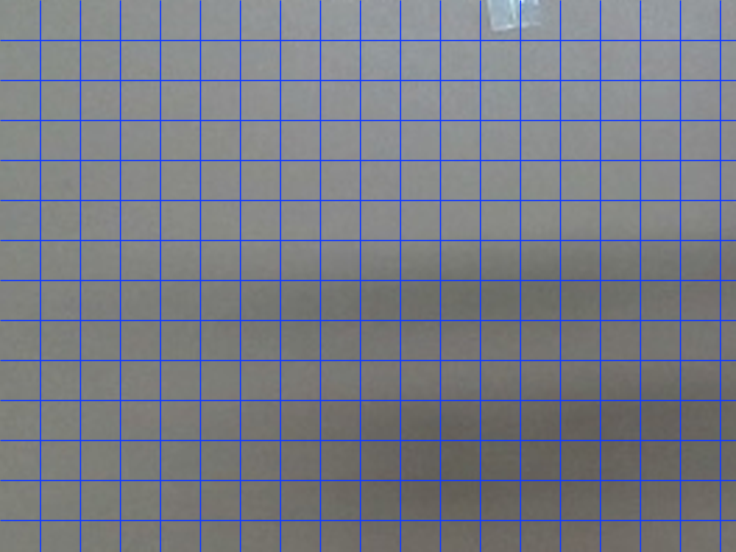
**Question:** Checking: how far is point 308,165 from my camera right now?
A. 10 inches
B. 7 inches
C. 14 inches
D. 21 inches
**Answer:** D

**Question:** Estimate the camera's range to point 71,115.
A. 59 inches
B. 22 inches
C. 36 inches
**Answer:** B

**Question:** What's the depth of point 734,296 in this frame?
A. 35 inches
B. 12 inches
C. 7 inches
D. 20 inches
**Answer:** D

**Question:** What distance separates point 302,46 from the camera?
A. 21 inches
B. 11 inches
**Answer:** A

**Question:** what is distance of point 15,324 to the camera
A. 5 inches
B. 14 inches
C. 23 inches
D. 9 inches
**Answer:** C

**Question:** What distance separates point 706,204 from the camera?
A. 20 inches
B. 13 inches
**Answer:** A

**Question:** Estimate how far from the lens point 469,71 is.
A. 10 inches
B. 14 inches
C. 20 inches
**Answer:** C

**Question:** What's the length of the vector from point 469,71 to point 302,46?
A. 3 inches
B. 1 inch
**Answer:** A

